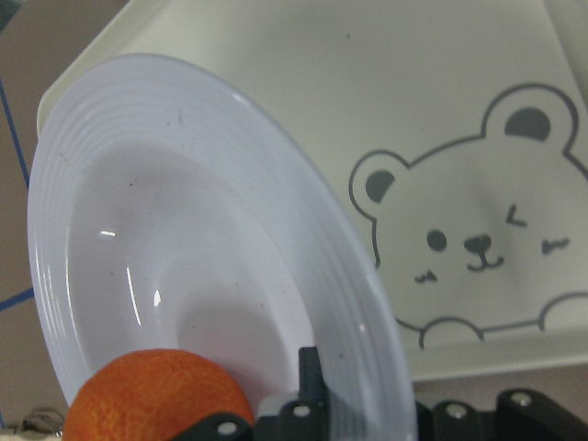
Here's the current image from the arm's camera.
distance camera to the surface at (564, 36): 166 millimetres.
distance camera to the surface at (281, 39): 234 millimetres.
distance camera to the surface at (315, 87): 228 millimetres.
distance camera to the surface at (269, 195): 121 millimetres.
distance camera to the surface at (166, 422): 157 millimetres.
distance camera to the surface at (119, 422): 151 millimetres.
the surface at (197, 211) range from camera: 170 millimetres.
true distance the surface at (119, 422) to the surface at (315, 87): 177 millimetres.
